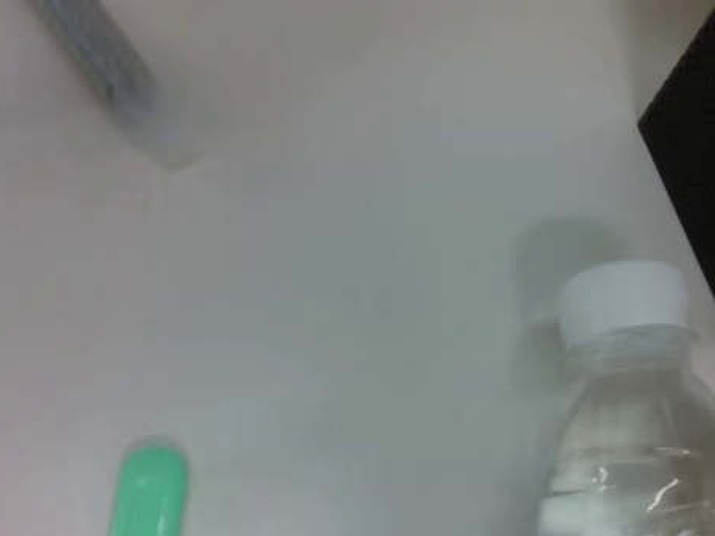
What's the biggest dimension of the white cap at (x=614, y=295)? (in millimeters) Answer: roughly 31 mm
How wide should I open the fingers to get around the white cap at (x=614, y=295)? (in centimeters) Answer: roughly 1.6 cm
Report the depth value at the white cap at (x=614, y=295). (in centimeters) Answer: roughly 22.3 cm
